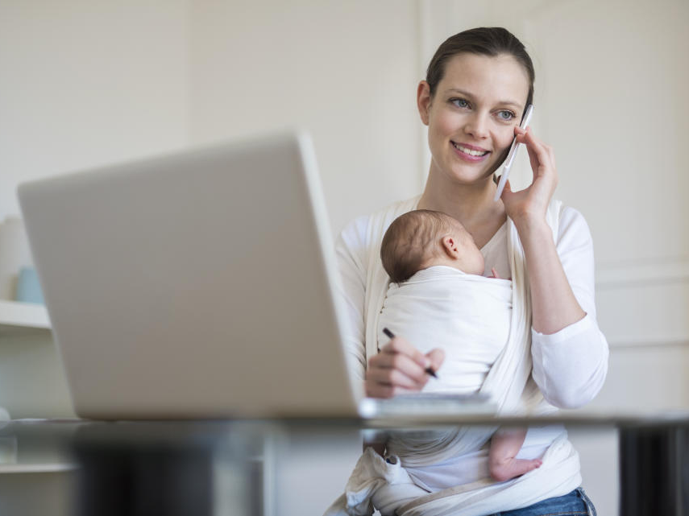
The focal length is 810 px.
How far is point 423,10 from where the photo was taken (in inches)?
126

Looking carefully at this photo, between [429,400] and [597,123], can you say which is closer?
[429,400]

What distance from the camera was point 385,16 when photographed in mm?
3368

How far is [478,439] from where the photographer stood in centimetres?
91

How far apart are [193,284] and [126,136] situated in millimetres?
3015

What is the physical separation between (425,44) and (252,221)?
2.63m

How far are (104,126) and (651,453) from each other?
10.3 ft

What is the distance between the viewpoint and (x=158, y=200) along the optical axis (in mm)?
752

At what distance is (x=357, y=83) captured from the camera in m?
3.42

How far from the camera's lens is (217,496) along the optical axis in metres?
0.59

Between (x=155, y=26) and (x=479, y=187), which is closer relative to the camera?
(x=479, y=187)

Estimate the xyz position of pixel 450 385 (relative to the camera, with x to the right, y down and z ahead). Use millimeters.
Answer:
(144, 175, 1105)

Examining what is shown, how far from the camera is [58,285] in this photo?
85 cm

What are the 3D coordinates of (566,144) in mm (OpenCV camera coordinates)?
(770, -395, 2807)

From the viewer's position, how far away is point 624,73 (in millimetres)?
2680

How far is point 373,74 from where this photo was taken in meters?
3.37

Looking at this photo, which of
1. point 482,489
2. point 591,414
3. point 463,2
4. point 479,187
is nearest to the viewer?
point 591,414

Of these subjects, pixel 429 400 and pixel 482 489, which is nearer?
pixel 429 400

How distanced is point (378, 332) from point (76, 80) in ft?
8.36

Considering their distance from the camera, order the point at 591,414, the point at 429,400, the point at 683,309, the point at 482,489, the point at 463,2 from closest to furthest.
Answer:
the point at 591,414, the point at 429,400, the point at 482,489, the point at 683,309, the point at 463,2

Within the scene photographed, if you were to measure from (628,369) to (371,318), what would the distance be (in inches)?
61.9

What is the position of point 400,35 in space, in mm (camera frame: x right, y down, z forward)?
(228, -910, 3305)

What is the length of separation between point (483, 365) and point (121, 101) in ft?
9.34
